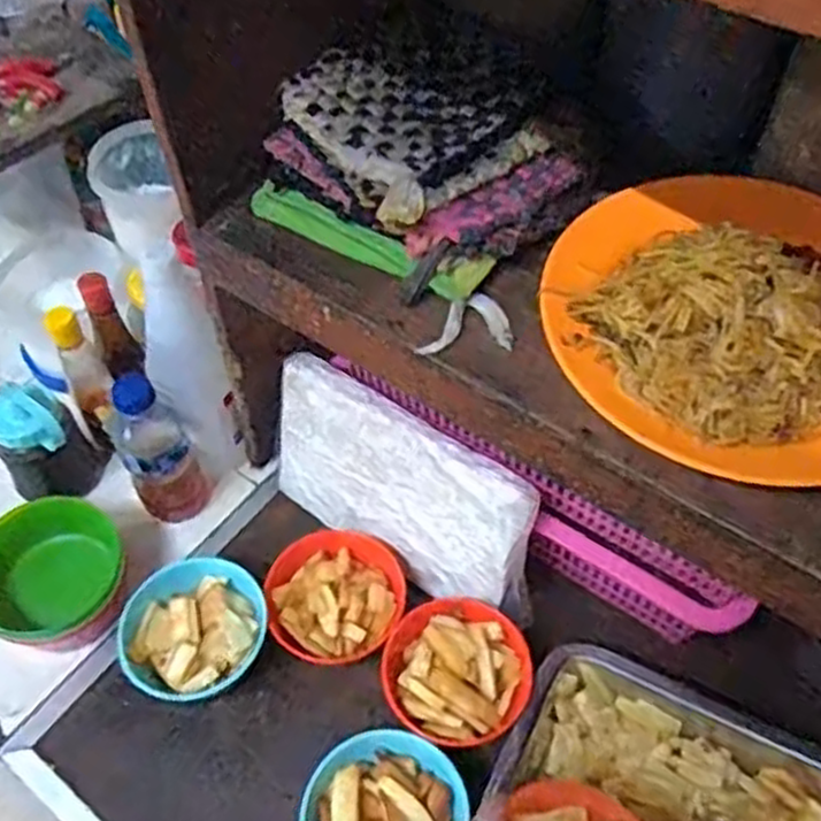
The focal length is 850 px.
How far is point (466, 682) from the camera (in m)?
0.63
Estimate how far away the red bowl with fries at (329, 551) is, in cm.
69.2
